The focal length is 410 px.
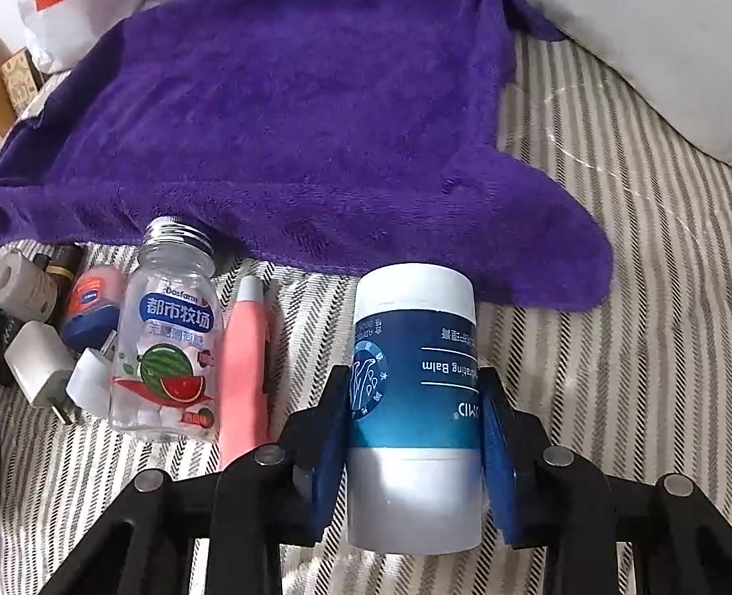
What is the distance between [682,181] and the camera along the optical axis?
14.3 cm

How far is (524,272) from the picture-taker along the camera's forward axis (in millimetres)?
122

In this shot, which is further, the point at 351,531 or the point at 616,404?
the point at 616,404

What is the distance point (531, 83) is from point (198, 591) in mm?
274

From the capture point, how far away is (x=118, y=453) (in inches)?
5.35

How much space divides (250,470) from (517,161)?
11.0 cm

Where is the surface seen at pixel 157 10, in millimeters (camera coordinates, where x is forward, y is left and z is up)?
(255, 192, 242)

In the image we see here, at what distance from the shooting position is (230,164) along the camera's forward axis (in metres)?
0.183

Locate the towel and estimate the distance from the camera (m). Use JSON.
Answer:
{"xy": [274, 103], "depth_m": 0.198}

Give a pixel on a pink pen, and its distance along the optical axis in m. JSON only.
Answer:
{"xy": [244, 354], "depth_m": 0.131}

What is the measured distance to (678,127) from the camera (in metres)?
0.148

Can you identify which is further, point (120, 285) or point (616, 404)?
point (120, 285)

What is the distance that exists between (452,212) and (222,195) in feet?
0.255

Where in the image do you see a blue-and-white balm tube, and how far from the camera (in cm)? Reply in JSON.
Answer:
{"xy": [415, 394], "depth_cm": 9.1}

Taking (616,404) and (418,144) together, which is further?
(418,144)

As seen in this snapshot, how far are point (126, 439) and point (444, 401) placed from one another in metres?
0.130

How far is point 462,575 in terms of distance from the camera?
0.330ft

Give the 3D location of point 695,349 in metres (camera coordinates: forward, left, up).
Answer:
(0.113, -0.119, -0.021)

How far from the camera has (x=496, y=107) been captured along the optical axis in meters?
0.133

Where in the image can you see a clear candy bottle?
(168, 341)

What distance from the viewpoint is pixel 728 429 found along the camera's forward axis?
97 mm
